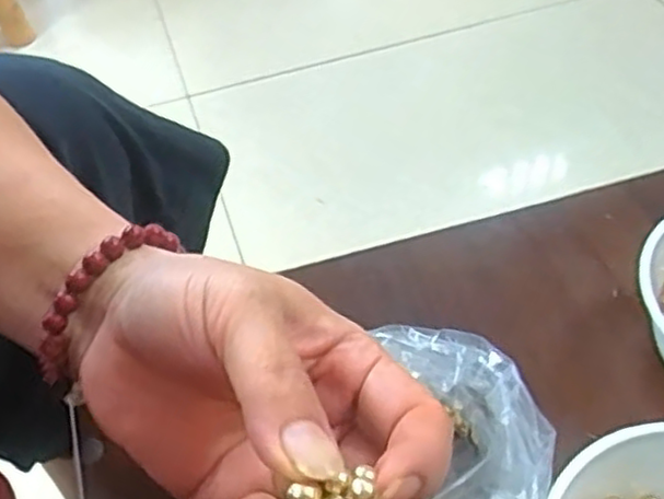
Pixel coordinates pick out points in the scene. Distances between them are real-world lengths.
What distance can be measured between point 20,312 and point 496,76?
1142 millimetres

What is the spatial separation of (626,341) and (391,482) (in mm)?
202

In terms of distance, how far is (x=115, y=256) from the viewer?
0.840ft

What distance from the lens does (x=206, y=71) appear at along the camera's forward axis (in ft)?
4.64

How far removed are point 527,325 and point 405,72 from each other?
1.01 metres

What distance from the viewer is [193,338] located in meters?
0.22

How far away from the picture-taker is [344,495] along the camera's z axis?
7.29 inches

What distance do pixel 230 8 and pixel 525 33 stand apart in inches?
23.85

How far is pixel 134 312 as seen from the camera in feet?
0.77

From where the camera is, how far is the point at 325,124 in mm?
1322

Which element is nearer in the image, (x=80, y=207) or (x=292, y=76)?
(x=80, y=207)

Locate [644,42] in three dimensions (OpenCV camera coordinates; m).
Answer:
(0.509, -0.339, 1.240)

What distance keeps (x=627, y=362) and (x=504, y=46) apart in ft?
3.51

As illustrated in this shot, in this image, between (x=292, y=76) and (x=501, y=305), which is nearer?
(x=501, y=305)

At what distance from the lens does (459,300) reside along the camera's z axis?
1.223ft

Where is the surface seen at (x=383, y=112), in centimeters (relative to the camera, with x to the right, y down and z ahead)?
(8.8, -24.1, 131.6)

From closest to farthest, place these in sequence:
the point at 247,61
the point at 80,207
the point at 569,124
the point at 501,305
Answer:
the point at 80,207 < the point at 501,305 < the point at 569,124 < the point at 247,61

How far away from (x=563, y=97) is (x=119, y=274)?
111.6 centimetres

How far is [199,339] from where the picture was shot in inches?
8.55

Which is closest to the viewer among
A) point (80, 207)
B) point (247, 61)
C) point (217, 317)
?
point (217, 317)

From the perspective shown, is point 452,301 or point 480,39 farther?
point 480,39

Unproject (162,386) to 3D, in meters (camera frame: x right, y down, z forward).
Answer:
(-0.054, 0.043, 0.238)

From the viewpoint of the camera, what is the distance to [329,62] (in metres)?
1.31
